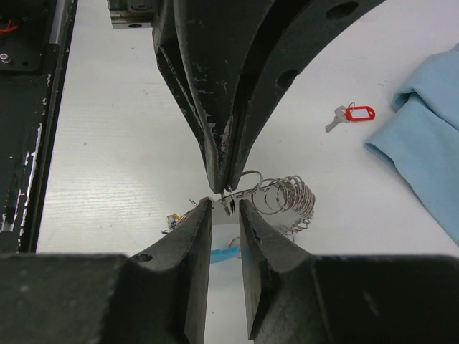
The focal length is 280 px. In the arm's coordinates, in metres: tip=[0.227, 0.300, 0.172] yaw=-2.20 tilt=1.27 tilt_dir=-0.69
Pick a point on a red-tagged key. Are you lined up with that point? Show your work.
Red-tagged key: pixel (356, 114)
Going straight down, the gripper lands at: (199, 243)
Gap right in the picture ≈ 0.213 m
Gap up in the picture ≈ 0.181 m
Picture right, in the arm's axes = (cos(yaw), sin(yaw)) = (cos(-2.20), sin(-2.20)) = (-0.589, -0.808)
Picture up, in the arm's axes = (-sin(yaw), cos(yaw)) = (0.808, -0.589)
Move = gap right × picture right + gap up × picture up = 0.213 × (-0.589, -0.808) + 0.181 × (0.808, -0.589) = (0.021, -0.279) m
New position = tip + move = (0.227, 0.300) + (0.021, -0.279) = (0.248, 0.021) m
Distance to move = √(0.021² + (-0.279)²) = 0.280 m
Lined up (within 0.02 m)? 0.280 ≥ 0.02, so no
